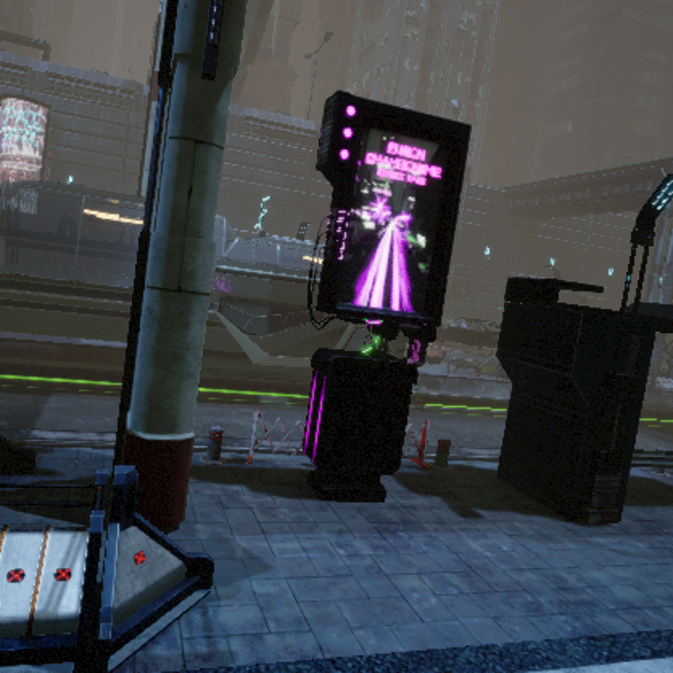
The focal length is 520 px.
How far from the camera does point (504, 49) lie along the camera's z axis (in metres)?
69.8

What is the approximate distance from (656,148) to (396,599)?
74.9 metres

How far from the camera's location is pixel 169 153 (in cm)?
571

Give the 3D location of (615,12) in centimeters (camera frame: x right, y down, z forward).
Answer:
(3178, -3778, 6243)

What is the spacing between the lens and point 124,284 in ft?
47.8

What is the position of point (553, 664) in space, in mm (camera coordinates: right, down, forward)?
(2022, 3128, 5461)

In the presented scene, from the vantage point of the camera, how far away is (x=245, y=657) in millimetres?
4604

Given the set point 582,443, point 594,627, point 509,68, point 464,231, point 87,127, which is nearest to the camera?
point 594,627

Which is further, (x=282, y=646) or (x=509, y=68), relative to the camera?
(x=509, y=68)

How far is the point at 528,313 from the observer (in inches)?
379

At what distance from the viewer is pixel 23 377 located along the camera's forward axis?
14.9m

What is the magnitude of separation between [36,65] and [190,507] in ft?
104

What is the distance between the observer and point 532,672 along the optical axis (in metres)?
5.28

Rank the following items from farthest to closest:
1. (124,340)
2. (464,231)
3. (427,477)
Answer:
(464,231) → (124,340) → (427,477)

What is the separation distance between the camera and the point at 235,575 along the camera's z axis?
575 centimetres

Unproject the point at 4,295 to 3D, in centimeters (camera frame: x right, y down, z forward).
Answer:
(-945, -117, 1345)

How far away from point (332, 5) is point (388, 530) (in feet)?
234

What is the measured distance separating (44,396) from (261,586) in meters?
11.5

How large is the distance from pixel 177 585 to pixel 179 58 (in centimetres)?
570

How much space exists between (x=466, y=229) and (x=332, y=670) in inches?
1490

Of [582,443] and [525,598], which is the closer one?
[525,598]

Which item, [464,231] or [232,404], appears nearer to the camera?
[232,404]

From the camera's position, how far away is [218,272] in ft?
51.8
